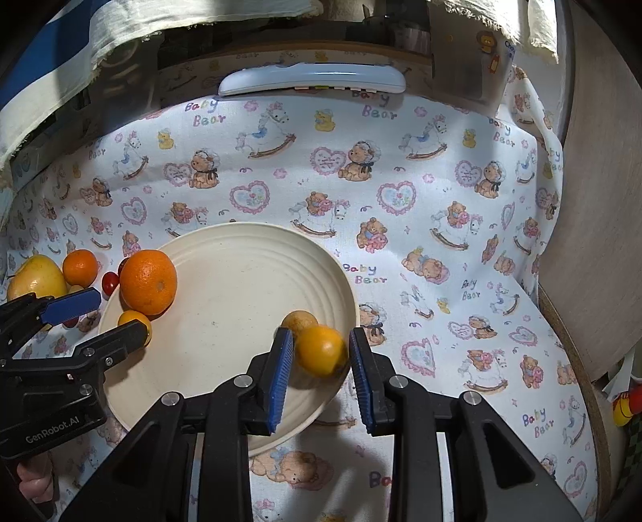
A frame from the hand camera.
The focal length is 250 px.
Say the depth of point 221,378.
13.4 cm
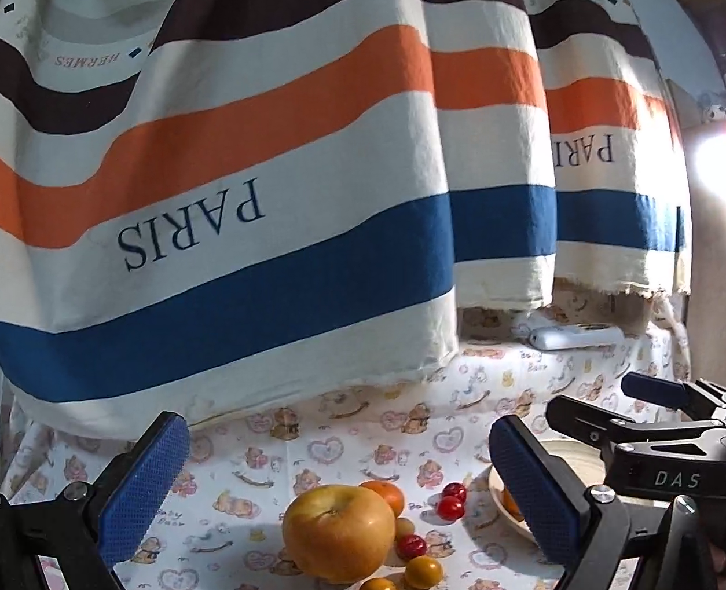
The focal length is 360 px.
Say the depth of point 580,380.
37.6 cm
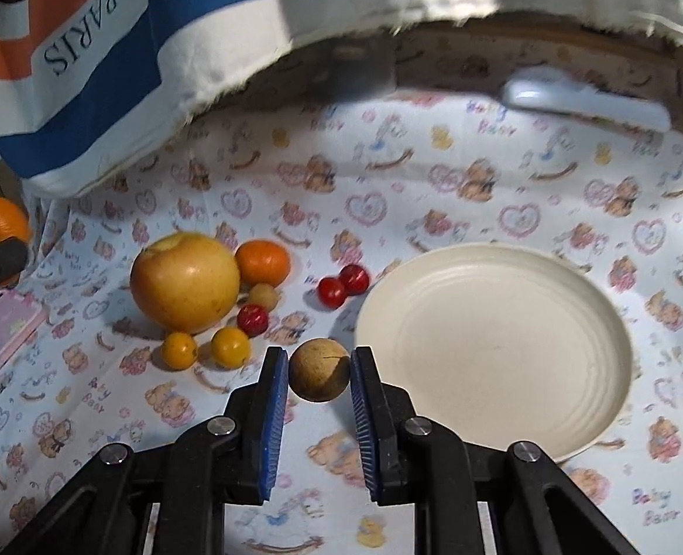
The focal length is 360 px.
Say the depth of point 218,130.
29.3 cm
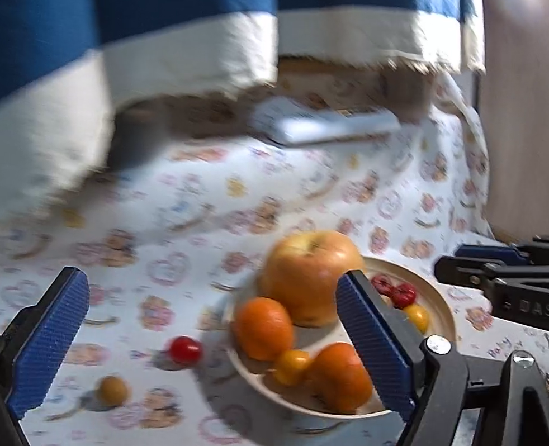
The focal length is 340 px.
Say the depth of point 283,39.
30.7 cm
